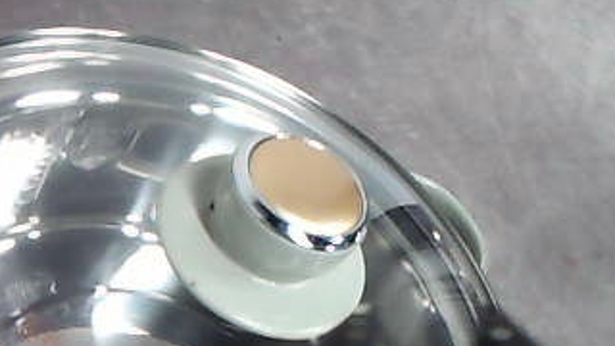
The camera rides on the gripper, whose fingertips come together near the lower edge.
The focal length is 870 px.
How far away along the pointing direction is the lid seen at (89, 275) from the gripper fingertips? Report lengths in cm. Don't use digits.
Seventeen centimetres
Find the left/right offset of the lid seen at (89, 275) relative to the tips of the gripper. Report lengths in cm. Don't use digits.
Left by twelve centimetres
